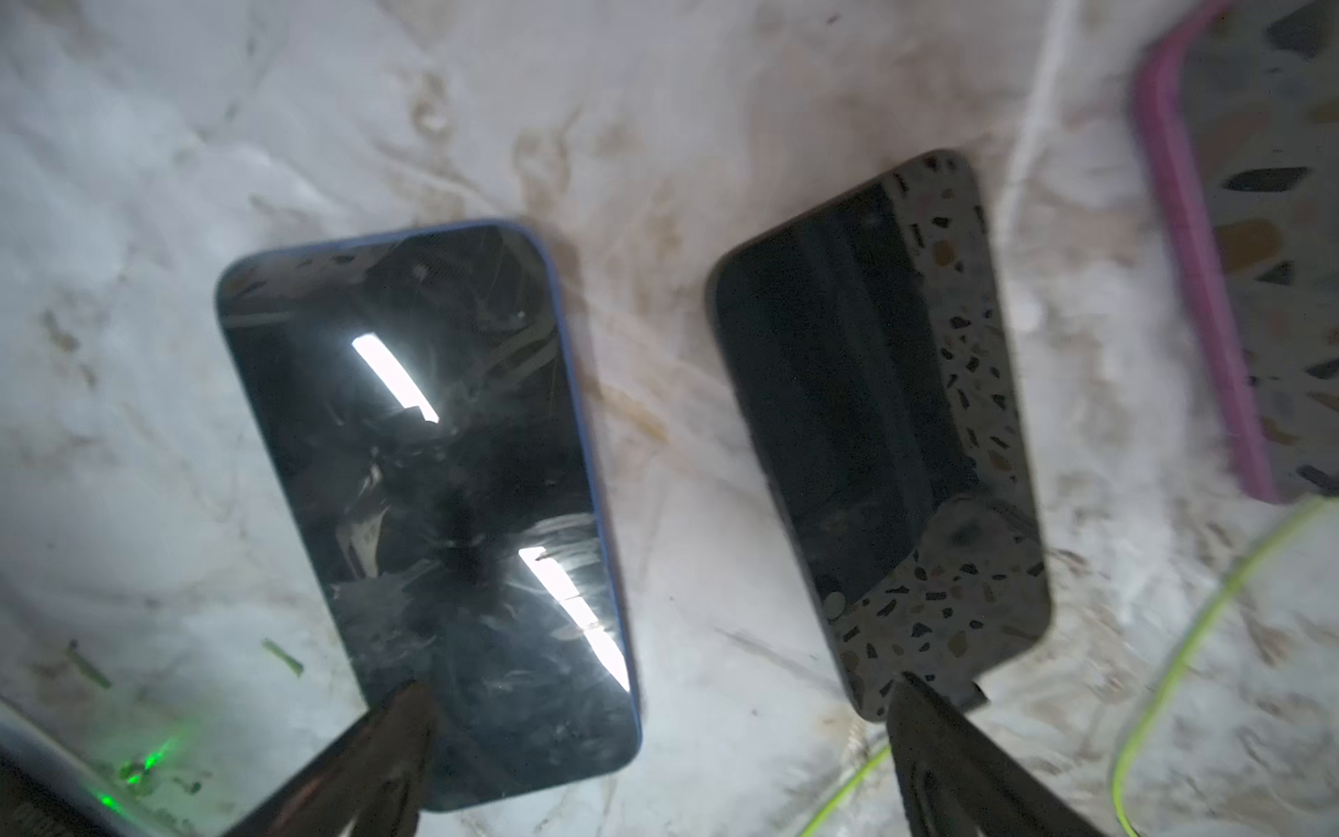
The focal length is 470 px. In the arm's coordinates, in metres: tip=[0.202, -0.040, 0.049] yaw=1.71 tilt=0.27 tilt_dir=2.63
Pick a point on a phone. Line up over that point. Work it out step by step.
Phone: at (858, 318)
Spot straight below the gripper: (638, 584)
Offset right in the image ~ 0.055 m
Offset up in the image ~ 0.070 m
Image right, in the arm's axes = (cos(yaw), sin(yaw)) = (cos(1.71), sin(1.71)) = (-0.139, 0.990)
Image up, in the arm's axes = (-sin(yaw), cos(yaw)) = (-0.990, -0.139)
Move = offset right * image right + offset up * image up = 0.055 * (-0.139, 0.990) + 0.070 * (-0.990, -0.139) = (-0.077, 0.045) m
New position = tip + move = (0.202, -0.040) + (-0.077, 0.045) = (0.125, 0.005) m
Distance to move = sqrt((-0.077)**2 + 0.045**2) = 0.089 m
Lined up to begin with (within 0.02 m)? 0.089 >= 0.02, so no
